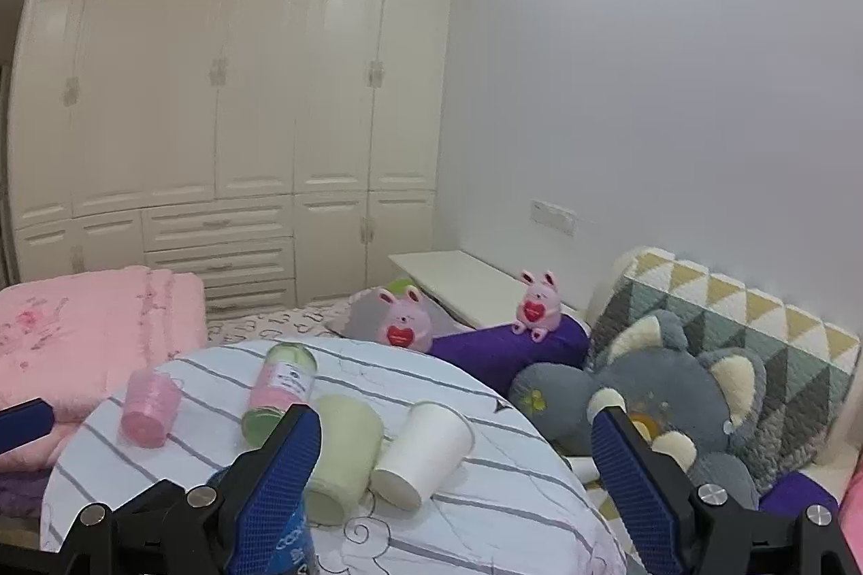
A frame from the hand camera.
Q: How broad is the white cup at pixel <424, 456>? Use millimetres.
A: 60
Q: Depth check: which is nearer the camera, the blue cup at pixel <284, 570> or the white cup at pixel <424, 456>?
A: blue cup
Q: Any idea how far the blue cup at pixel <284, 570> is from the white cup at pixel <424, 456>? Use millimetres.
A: 162
